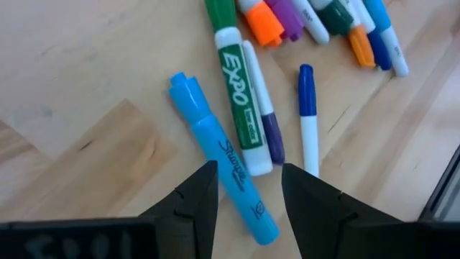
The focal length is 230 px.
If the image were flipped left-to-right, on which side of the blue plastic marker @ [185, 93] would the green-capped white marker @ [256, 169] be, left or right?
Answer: Left
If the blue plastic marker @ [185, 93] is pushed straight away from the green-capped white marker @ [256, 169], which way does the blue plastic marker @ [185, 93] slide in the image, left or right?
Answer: Left
